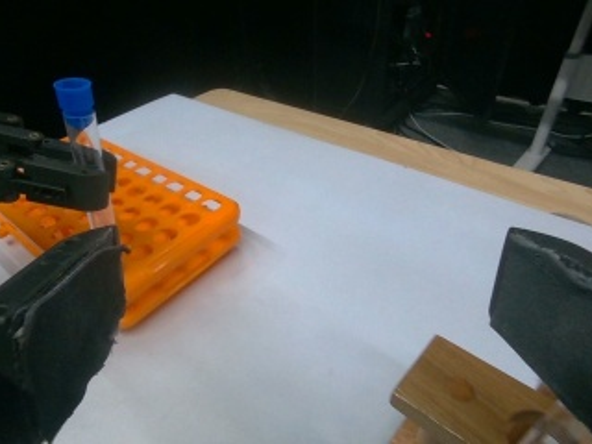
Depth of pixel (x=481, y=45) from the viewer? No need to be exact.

161 centimeters.

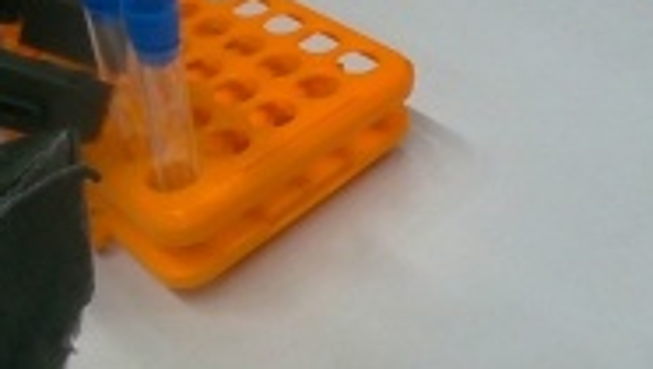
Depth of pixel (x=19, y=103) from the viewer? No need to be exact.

24 centimeters.

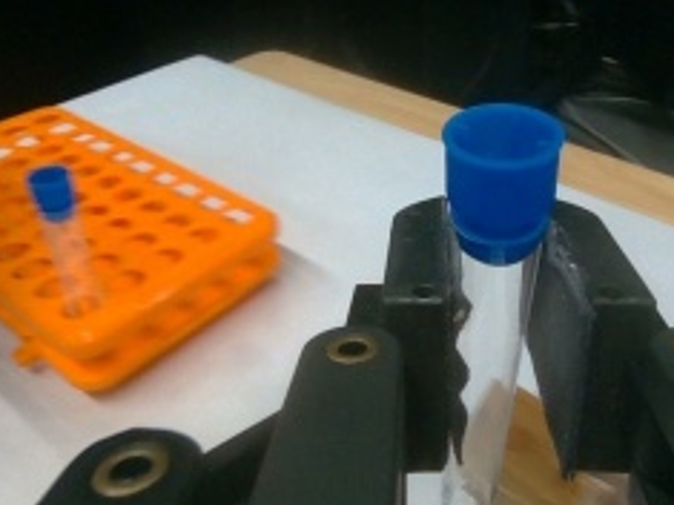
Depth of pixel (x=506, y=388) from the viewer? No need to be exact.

10 centimeters.

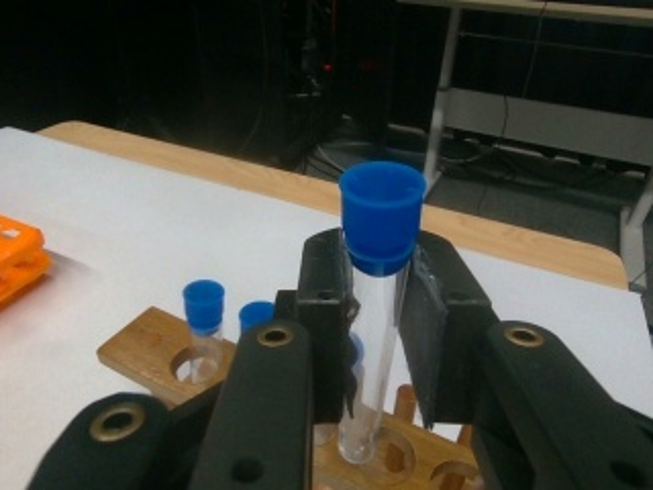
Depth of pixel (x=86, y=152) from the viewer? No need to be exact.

57 centimeters.

